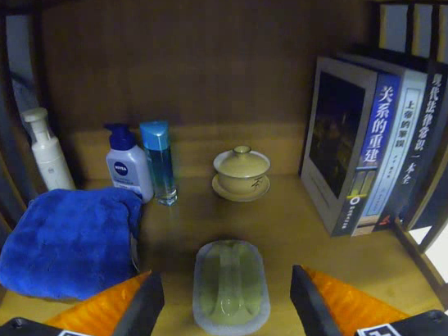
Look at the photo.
distance from camera to the blue cloth: 9.7 in.
distance from camera to the small pot: 15.3 in.
distance from camera to the saucer: 16.3 in.
the small pot_width: 3.2 in.
